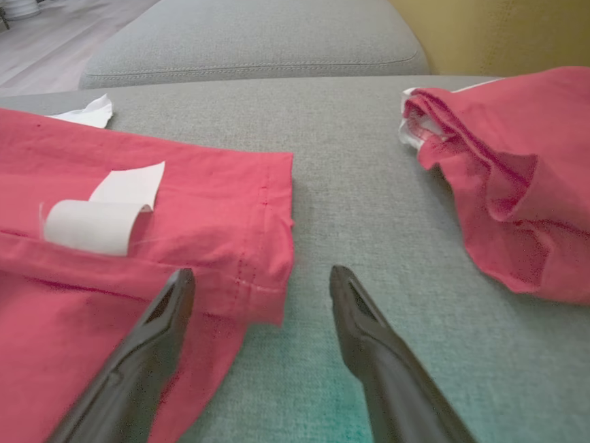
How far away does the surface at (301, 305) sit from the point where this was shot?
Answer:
5.3 inches
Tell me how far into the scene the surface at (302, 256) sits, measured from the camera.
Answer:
6.1 inches
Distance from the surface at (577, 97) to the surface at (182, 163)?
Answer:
8.6 inches
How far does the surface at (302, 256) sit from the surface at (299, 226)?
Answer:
0.8 inches
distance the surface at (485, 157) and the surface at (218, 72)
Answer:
16.8 inches
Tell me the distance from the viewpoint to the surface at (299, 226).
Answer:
6.6 inches
